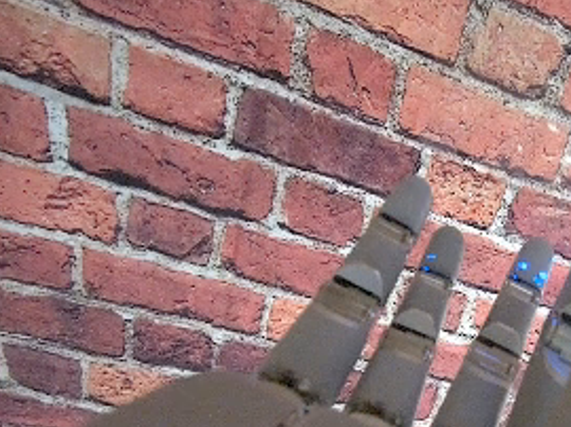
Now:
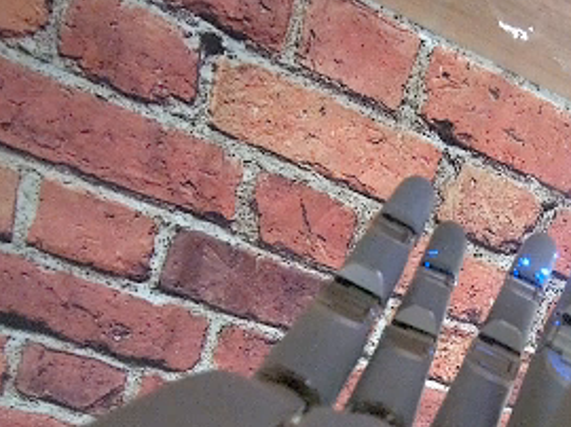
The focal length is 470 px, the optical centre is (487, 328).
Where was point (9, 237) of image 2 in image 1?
[108, 101]
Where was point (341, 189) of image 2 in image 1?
[381, 40]
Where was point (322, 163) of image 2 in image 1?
[363, 16]
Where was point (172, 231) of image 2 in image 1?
[239, 90]
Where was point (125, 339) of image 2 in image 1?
[210, 192]
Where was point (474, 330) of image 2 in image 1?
[505, 177]
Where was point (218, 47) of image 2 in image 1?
out of view
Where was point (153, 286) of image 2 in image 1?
[228, 142]
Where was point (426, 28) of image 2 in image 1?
out of view
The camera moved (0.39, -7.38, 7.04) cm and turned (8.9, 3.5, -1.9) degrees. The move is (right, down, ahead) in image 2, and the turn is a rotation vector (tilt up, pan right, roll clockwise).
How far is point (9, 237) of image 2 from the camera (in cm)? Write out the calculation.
In image 1: (108, 101)
Lens distortion: small, but non-square pixels can throw off triangulation
Depth ≈ 37.9 cm
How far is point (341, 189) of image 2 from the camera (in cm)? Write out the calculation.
In image 1: (381, 40)
Lens distortion: small, but non-square pixels can throw off triangulation
Depth ≈ 40.4 cm
